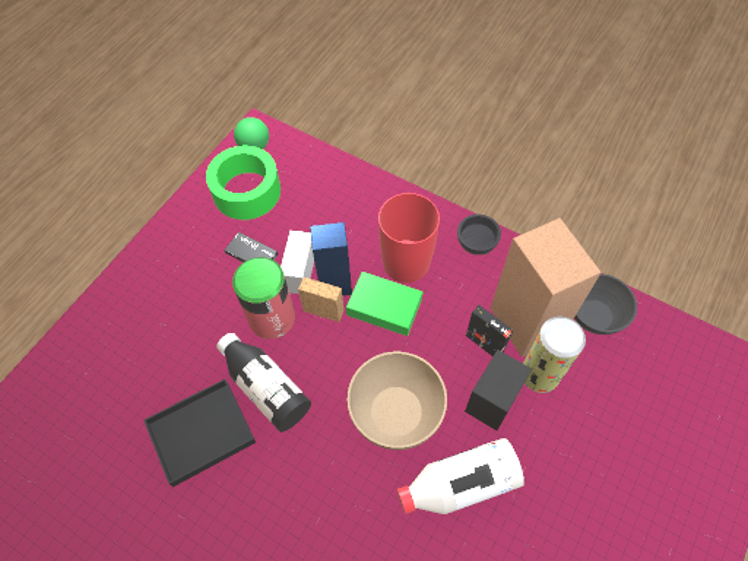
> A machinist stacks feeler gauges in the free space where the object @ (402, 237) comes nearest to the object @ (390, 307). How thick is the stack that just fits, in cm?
Roughly 1.3 cm.
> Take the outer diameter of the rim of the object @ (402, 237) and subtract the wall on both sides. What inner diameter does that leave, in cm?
Roughly 7.9 cm.
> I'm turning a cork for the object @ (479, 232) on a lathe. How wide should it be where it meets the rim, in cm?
Roughly 5.7 cm.
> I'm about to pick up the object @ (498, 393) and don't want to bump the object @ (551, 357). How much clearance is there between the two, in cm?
Roughly 1.0 cm.
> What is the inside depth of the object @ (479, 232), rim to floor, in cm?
Roughly 1.6 cm.
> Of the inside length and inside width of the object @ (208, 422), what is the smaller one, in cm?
Roughly 8.9 cm.
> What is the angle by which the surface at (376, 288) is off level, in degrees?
Roughly 0 deg.
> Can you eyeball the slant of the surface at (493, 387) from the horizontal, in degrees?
Roughly 0 deg.
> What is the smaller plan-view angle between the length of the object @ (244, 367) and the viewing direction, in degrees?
Roughly 42 deg.
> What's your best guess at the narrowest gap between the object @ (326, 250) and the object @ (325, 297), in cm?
Roughly 0.7 cm.
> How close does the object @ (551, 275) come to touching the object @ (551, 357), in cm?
Roughly 0.6 cm.
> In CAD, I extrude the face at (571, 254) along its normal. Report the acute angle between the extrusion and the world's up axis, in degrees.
Roughly 0 deg.
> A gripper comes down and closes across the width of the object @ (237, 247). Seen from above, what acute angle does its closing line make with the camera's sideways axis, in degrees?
Roughly 59 deg.
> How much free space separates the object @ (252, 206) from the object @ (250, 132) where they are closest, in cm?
Roughly 1.0 cm.
